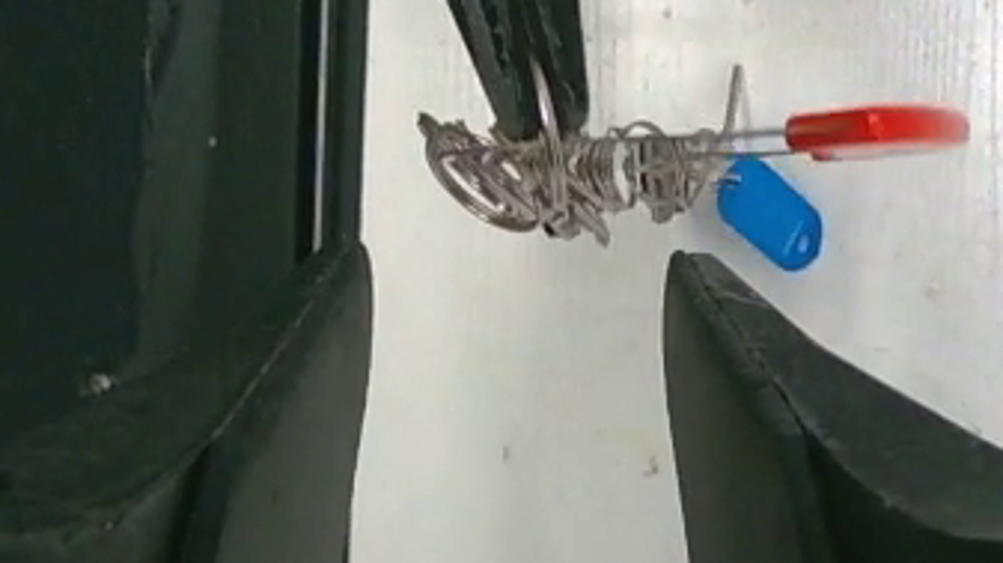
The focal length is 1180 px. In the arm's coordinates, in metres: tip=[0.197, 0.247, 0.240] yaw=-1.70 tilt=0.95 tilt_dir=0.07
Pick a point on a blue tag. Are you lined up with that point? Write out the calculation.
Blue tag: at (760, 204)
Where the gripper would land if lowered vertically: (722, 228)
Error right in the image ≈ 0.013 m
Error up in the image ≈ 0.009 m
Image right, in the arm's axes = (cos(yaw), sin(yaw)) = (cos(-1.70), sin(-1.70)) = (-0.129, -0.992)
Image up, in the arm's axes = (-sin(yaw), cos(yaw)) = (0.992, -0.129)
Move = error right × image right + error up × image up = 0.013 × (-0.129, -0.992) + 0.009 × (0.992, -0.129) = (0.007, -0.014) m
Target = tip + move = (0.197, 0.247) + (0.007, -0.014) = (0.204, 0.233) m
Distance to move = √(0.007² + (-0.014)²) = 0.016 m
Lined up (within 0.02 m)? 0.016 < 0.02, so yes
